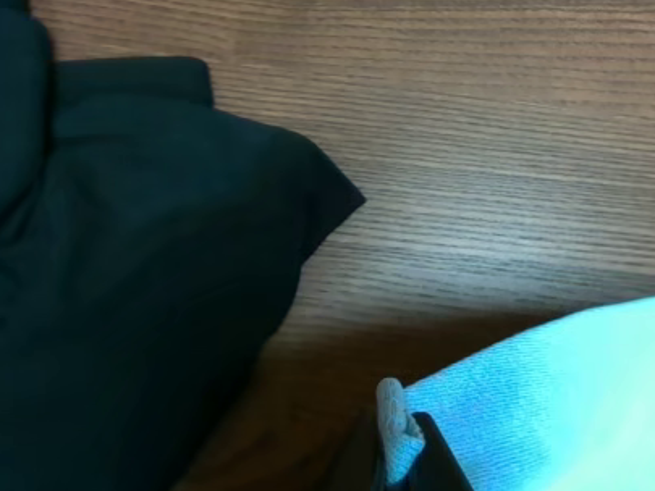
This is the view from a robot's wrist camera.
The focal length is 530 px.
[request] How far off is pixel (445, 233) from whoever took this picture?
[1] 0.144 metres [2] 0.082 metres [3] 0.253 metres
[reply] 3
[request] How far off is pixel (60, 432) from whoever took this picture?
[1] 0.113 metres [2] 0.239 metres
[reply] 2
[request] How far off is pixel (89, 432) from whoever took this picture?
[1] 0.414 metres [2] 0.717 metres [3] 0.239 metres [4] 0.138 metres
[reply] 3
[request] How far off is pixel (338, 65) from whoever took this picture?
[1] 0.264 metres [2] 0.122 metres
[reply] 1
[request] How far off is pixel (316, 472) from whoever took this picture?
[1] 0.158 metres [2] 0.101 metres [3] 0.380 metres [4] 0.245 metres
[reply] 4
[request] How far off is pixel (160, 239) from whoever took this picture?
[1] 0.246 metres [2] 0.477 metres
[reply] 1
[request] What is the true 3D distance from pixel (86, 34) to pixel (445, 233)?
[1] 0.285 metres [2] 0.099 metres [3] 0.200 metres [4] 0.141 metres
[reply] 3
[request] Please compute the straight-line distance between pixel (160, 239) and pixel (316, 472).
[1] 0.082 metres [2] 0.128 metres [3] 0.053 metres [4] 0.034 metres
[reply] 2
